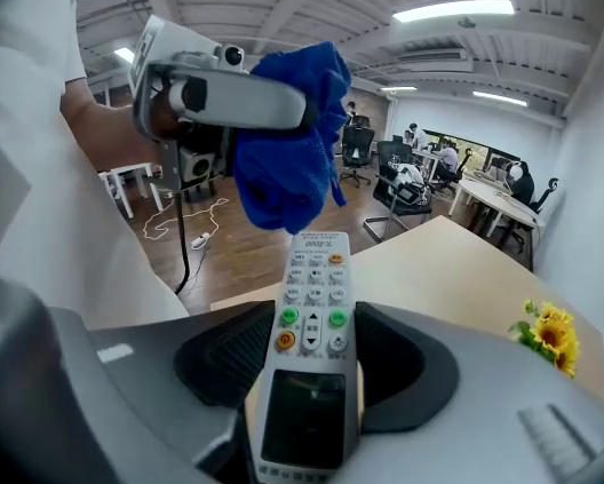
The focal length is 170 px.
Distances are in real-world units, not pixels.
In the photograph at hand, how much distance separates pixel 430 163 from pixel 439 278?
4195mm

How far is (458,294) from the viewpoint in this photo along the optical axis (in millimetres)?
354

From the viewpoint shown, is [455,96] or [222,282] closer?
[222,282]

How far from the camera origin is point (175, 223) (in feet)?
5.966

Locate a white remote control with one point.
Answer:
(310,349)

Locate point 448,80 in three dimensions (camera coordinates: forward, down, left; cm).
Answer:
(234.1, -416.9, -383.7)

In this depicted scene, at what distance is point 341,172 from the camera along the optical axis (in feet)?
11.535

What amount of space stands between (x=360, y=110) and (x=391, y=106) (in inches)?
47.93

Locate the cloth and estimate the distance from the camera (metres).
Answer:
[287,150], 0.081 metres

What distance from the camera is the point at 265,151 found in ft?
0.273

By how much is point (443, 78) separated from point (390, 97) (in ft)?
6.321

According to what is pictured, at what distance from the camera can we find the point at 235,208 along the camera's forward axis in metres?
2.103

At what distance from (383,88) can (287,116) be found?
597.1 centimetres

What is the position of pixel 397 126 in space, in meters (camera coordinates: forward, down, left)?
(4.499, -3.890, -3.224)

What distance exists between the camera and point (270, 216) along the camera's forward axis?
0.116m

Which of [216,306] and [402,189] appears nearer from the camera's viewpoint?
[216,306]

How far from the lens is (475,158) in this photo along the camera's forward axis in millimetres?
2888

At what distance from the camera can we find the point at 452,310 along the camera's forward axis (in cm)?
32.2

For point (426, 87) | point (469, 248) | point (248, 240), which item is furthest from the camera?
point (426, 87)
